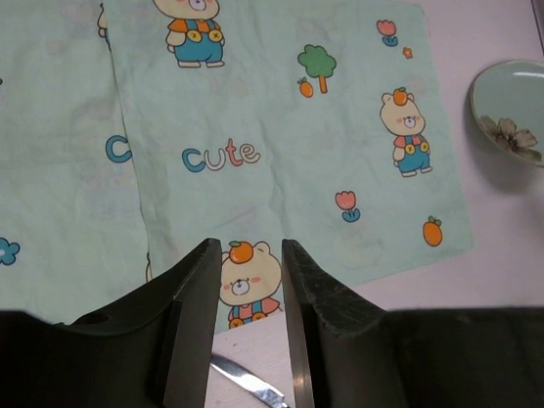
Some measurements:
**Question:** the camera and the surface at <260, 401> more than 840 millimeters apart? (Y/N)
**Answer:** N.

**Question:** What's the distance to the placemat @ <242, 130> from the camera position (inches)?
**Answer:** 16.3 inches.

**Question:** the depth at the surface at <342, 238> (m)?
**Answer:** 0.451 meters.

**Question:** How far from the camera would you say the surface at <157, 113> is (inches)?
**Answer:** 14.9 inches.

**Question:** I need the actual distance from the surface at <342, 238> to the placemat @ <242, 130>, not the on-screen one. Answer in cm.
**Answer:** 17.0 centimeters.

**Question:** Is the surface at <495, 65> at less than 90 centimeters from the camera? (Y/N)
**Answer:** Y.

